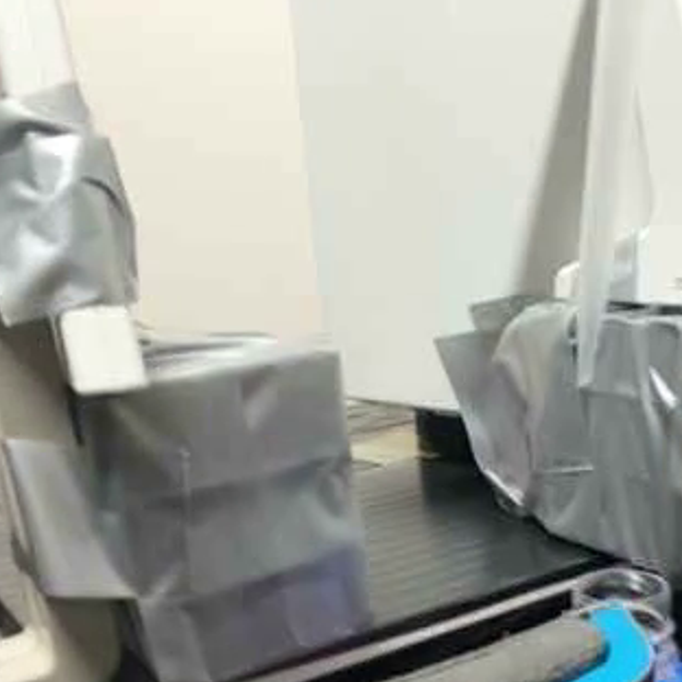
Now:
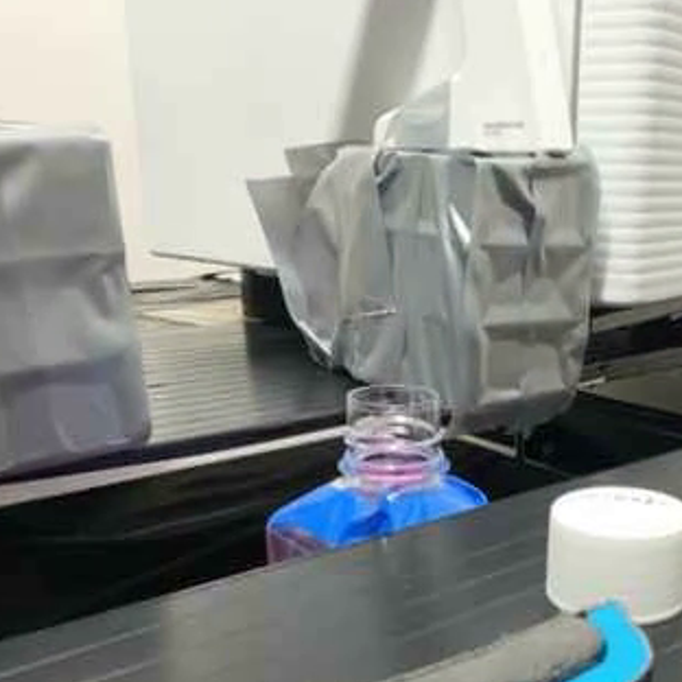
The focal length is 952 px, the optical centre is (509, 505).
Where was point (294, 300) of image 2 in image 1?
[479, 448]
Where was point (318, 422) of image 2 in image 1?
[520, 587]
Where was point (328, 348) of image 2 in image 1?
[518, 498]
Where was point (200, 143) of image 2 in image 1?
[380, 295]
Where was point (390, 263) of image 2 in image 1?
[585, 421]
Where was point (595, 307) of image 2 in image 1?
out of view
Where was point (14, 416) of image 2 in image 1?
[254, 619]
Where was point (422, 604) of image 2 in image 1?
out of view
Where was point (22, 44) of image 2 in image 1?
[203, 197]
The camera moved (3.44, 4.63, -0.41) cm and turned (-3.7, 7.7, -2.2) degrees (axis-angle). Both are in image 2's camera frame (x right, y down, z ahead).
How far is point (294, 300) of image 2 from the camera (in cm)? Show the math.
Same point in image 1: (479, 448)
Lens distortion: small
With the camera's turn undone = (479, 448) rotated by (3.7, -7.7, 2.2) degrees = (352, 381)
Parallax in y = 381 - 300 = 81 px
Pixels from centre = 381 - 505 = -124 px
Depth = (focal length * move down - pixels from centre * move ahead) / parallax = (952 * 4.63 - (-124) * (-0.41)) / 81 = (4407.76 - 50.84) / 81 = 4356.92 / 81 = 53.8 cm
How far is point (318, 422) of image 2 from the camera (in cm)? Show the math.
Same point in image 1: (520, 587)
Lens distortion: small
With the camera's turn undone = (520, 587) rotated by (3.7, -7.7, 2.2) degrees = (390, 524)
Parallax in y = 524 - 422 = 102 px
Pixels from centre = 524 - 505 = 19 px
Depth = (focal length * move down - pixels from centre * move ahead) / parallax = (952 * 4.63 - 19 * (-0.41)) / 102 = (4407.76 - (-7.79)) / 102 = 4415.55 / 102 = 43.3 cm
